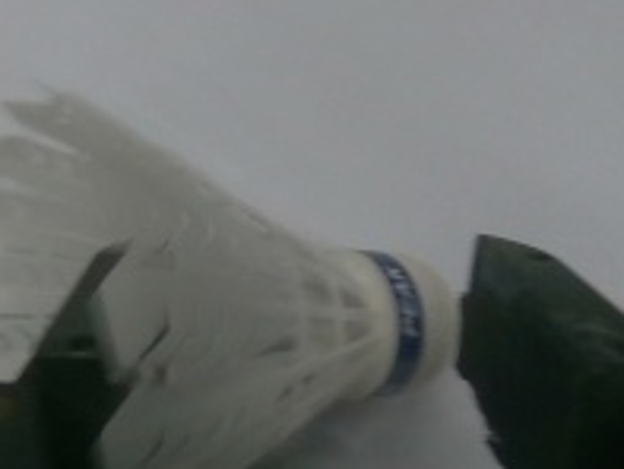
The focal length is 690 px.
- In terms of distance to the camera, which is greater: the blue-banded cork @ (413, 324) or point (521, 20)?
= point (521, 20)
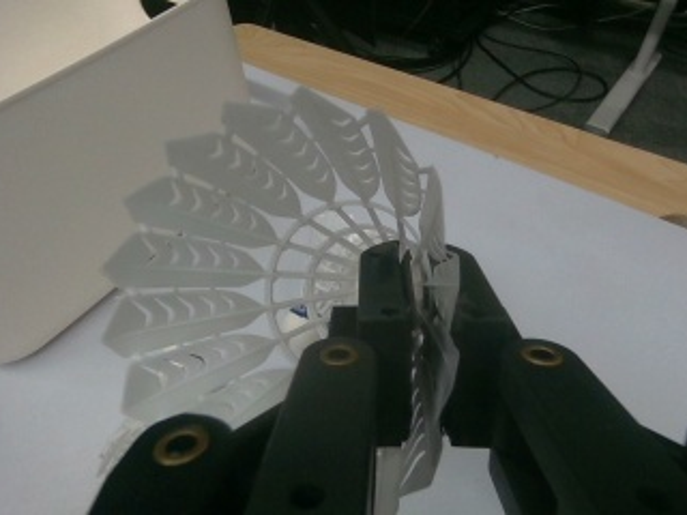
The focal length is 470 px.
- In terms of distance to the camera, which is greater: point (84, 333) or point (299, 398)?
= point (84, 333)
